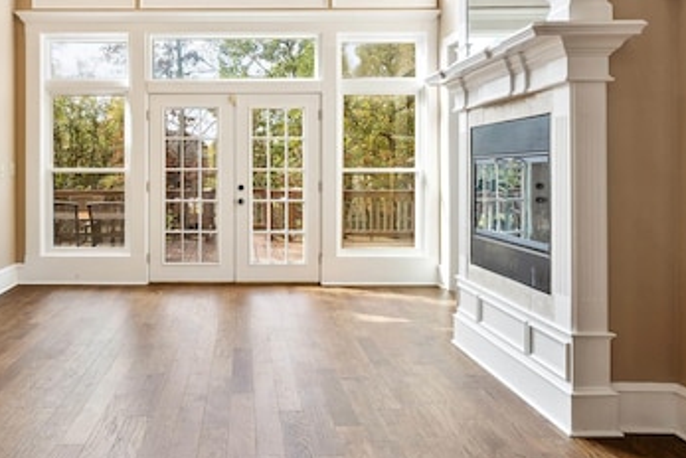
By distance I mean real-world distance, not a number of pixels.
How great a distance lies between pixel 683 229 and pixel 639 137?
46 cm

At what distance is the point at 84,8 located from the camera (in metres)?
6.80

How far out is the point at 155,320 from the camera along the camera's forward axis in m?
5.54

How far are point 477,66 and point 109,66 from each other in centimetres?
431

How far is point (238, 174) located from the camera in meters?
7.30

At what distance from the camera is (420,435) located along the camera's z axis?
338 cm

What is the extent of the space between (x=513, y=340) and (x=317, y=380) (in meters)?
1.10

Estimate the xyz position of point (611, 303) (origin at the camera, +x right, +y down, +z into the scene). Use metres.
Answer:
(1.22, 0.33, 3.54)

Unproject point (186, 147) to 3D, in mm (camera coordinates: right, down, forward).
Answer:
(-1633, -855, 7206)

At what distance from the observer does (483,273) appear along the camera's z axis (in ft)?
15.3

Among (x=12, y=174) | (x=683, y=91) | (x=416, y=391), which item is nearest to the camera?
(x=683, y=91)

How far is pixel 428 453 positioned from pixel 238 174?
15.2 ft

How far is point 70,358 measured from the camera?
173 inches

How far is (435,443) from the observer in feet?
10.8

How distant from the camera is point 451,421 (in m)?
3.58

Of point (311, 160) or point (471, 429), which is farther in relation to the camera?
point (311, 160)

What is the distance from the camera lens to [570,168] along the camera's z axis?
3453 mm

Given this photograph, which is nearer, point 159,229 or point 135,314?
point 135,314

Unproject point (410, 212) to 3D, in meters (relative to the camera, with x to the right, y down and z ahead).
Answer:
(0.66, -0.19, 7.51)

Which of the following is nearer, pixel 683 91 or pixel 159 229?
pixel 683 91

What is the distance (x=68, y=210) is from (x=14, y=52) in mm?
1724

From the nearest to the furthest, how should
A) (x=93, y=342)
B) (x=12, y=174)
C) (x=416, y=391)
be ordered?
(x=416, y=391), (x=93, y=342), (x=12, y=174)

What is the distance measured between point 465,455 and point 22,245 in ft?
17.6
